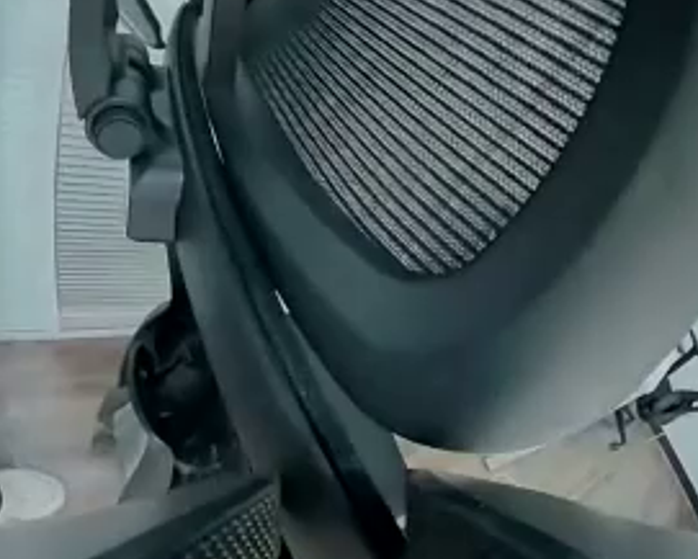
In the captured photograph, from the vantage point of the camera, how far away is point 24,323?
0.904m

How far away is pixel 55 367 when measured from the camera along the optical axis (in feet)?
3.047

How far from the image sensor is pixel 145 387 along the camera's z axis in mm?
355

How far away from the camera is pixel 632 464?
6.778 ft

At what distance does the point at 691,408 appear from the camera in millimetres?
1745
